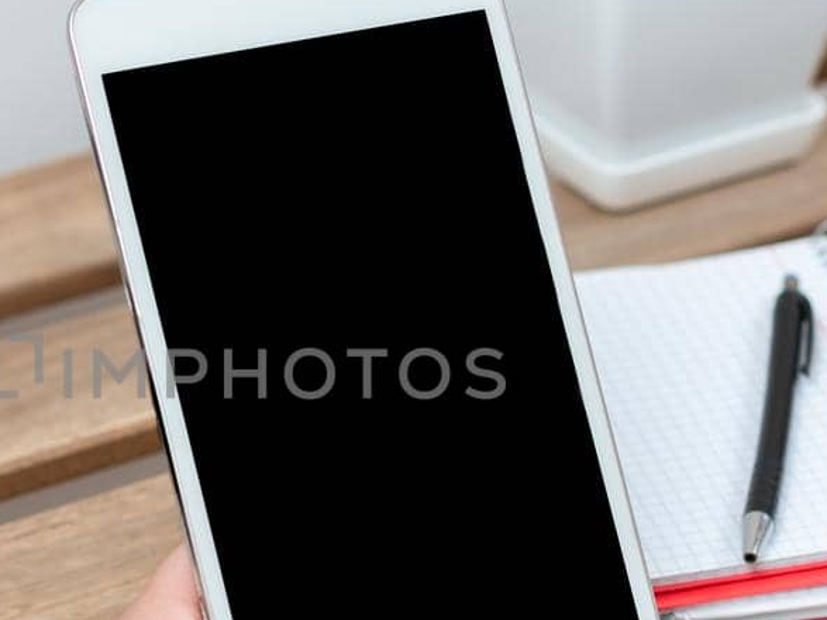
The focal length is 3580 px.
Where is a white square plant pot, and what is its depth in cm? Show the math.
Position in the image: (668, 34)
Endpoints: (514, 28), (826, 38)
Span in the image = sqrt((826 - 514)^2 + (38 - 28)^2) = 312 px
Physical span: about 10.1 cm
Distance = focal length * physical span / span in the image = 3580 * 10.1 / 312 = 115.9 cm
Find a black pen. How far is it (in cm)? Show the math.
Position in the image: (776, 412)
Endpoints: (751, 561), (796, 282)
Span in the image = sqrt((796 - 751)^2 + (561 - 282)^2) = 283 px
Physical span: about 8.1 cm
Distance = focal length * physical span / span in the image = 3580 * 8.1 / 283 = 102.5 cm
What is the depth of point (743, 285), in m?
1.084
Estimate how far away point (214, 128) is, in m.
0.930
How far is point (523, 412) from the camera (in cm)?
93.8
